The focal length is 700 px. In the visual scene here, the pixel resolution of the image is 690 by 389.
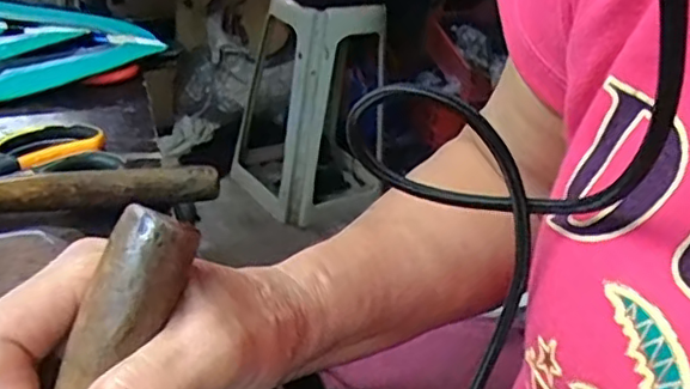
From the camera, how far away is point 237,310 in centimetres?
21.6

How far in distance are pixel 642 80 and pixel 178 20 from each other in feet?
5.925

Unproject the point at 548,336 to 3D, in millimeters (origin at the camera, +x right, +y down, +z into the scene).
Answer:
(68, 47, 233)

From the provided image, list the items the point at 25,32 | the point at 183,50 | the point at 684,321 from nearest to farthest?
the point at 684,321, the point at 25,32, the point at 183,50

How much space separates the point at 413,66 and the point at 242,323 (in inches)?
81.10

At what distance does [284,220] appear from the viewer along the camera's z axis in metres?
1.814

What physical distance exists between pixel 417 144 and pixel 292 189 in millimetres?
535

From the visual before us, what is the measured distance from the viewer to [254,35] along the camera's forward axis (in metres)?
1.985

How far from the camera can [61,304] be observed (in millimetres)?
197

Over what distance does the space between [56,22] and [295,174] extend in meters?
1.113

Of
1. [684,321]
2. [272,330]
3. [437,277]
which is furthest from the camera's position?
[437,277]

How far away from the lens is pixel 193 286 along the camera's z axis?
0.694 ft

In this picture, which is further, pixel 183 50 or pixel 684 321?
pixel 183 50

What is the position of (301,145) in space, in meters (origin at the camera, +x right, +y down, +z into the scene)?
(-0.106, -0.121, 1.722)

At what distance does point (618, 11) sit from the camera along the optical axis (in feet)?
0.734

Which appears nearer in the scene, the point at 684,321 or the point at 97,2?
the point at 684,321

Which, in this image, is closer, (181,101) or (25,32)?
(25,32)

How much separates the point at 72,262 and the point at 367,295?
121mm

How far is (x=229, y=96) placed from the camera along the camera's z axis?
2.038 meters

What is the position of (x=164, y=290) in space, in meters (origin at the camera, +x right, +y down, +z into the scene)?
(-0.051, 0.027, 0.199)

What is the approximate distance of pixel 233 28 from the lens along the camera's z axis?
195.9 centimetres

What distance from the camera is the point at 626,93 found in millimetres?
216
